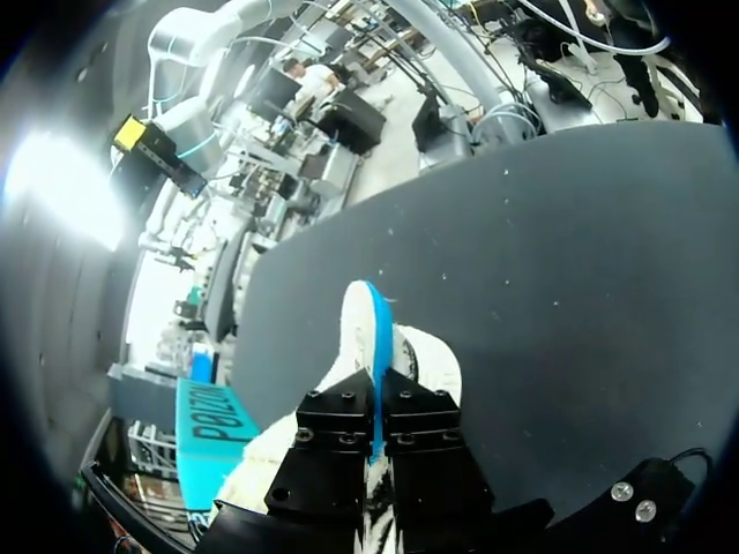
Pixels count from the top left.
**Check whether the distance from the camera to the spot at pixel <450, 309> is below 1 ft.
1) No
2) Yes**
2)

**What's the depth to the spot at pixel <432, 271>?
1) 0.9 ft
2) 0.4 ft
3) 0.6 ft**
3)

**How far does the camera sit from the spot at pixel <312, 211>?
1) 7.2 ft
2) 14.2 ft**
1)

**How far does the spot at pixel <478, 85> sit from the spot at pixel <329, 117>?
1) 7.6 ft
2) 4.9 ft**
2)

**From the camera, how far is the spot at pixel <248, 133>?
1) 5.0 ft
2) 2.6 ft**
1)

